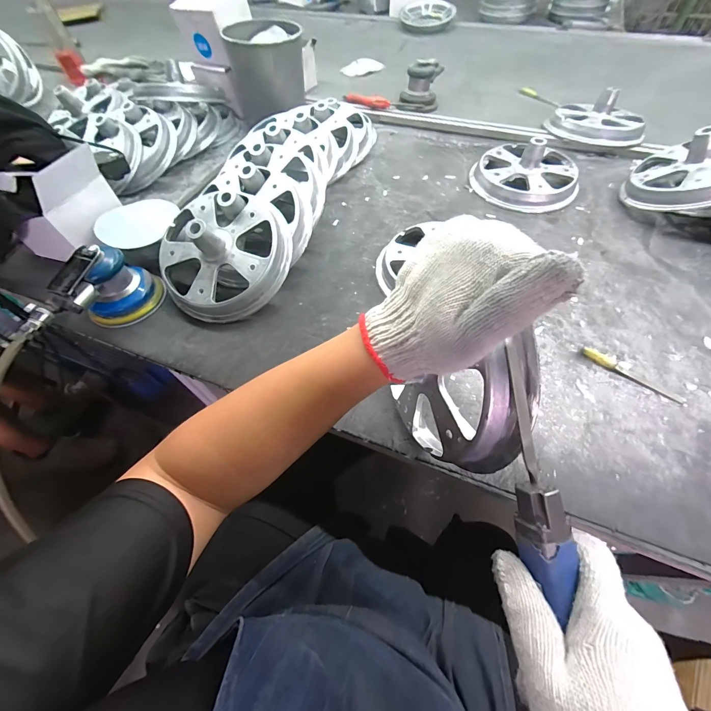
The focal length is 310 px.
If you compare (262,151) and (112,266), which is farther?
(262,151)

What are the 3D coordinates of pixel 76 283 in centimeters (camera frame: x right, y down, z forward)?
(-36.6, -9.4, 41.3)

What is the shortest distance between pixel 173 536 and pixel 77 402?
125.0 centimetres

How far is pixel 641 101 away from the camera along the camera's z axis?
89.8 cm

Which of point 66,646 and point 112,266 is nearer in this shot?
point 66,646

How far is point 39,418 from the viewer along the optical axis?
1.068 meters

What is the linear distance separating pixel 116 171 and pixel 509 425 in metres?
0.714

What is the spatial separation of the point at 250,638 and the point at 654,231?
825 millimetres

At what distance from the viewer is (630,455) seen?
0.364m

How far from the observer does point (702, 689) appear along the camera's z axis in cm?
33.7

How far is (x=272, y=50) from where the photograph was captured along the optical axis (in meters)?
0.667

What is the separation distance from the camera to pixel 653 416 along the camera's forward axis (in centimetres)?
38.6

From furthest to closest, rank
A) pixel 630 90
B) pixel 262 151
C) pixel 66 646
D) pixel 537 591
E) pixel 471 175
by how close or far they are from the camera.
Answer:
pixel 630 90
pixel 471 175
pixel 262 151
pixel 537 591
pixel 66 646

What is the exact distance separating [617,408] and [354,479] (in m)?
0.719

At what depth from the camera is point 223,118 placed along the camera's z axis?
0.756m

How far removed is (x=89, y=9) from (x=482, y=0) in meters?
1.466

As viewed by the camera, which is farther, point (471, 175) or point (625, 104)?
point (625, 104)

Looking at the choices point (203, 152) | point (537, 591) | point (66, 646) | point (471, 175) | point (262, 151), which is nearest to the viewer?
point (66, 646)

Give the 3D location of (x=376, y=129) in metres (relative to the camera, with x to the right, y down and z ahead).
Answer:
(0.053, -0.563, 0.783)

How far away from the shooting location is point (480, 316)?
172 millimetres

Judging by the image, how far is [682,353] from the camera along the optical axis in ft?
1.411

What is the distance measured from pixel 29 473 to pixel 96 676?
3.616ft

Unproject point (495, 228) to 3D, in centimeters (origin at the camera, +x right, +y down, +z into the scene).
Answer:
(10.5, -9.5, 23.6)
